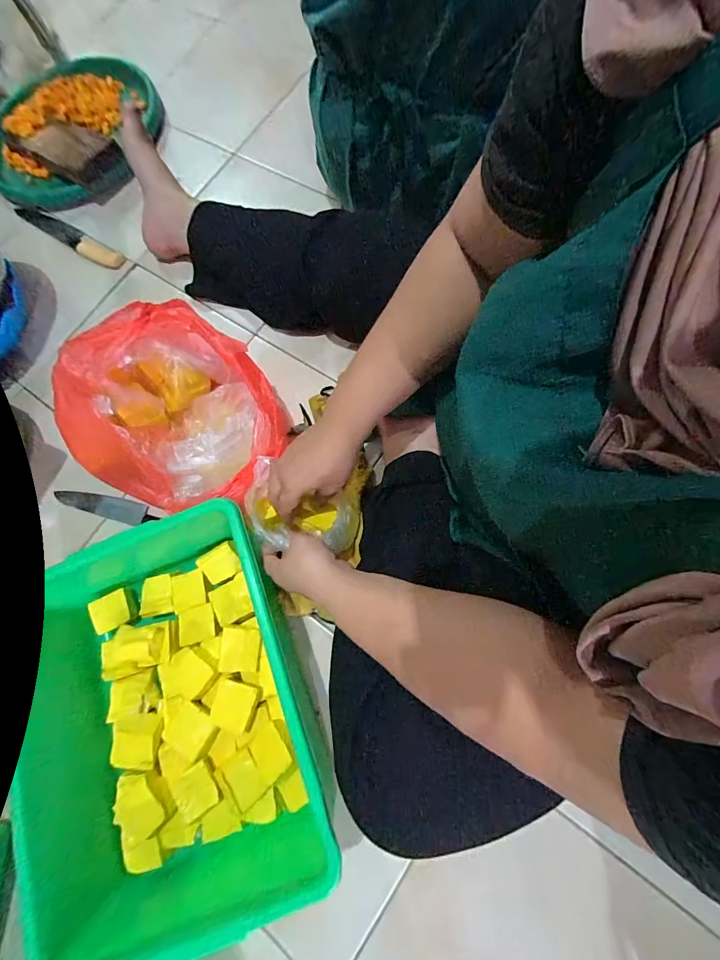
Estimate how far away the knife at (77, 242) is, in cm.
71.3
